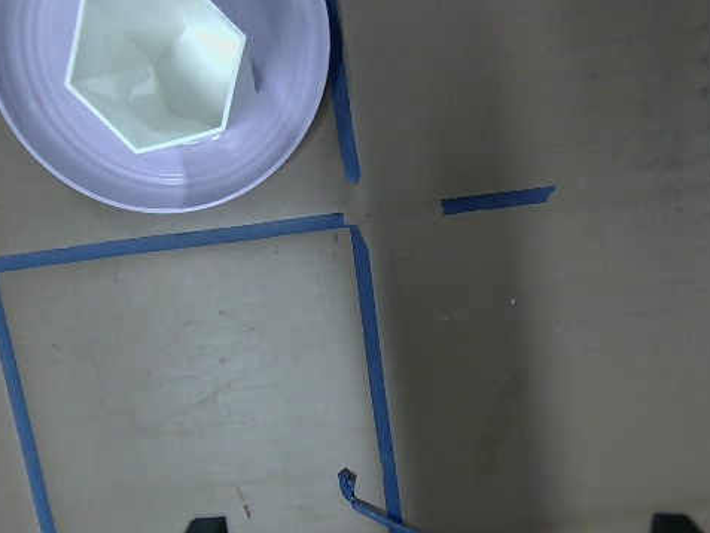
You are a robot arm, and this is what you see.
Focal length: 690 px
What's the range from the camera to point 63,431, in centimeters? 47.6 centimeters
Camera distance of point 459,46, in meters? 0.425 meters
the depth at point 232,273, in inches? 17.9 inches
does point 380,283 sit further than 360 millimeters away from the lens Yes
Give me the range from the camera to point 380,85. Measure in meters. 0.430 meters
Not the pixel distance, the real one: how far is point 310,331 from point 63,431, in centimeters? 18.2 centimeters
